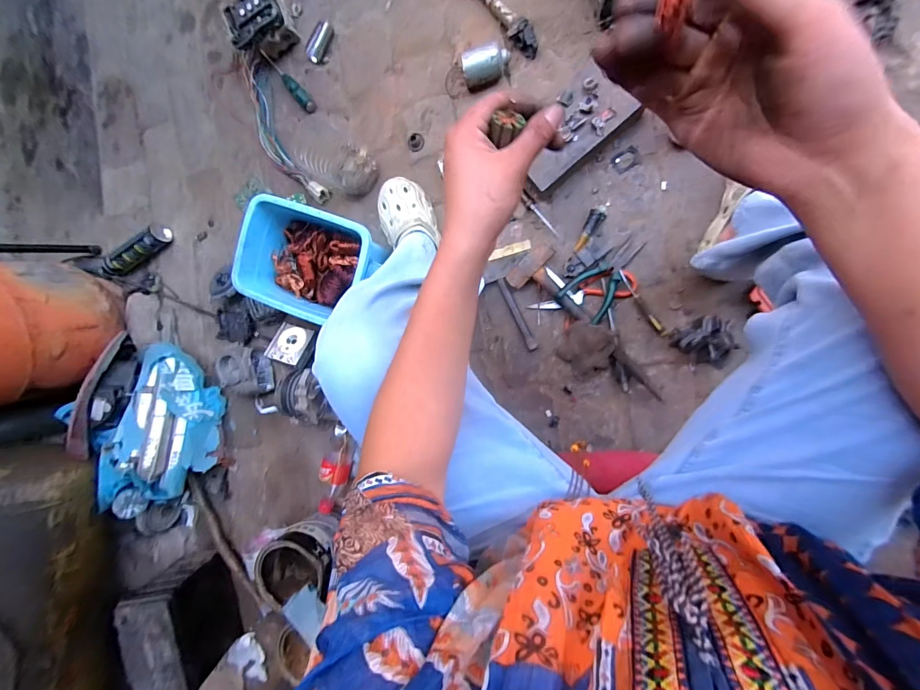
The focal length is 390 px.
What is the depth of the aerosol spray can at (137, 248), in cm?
101.4
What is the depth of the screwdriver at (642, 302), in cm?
73.3
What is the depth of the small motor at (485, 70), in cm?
74.6
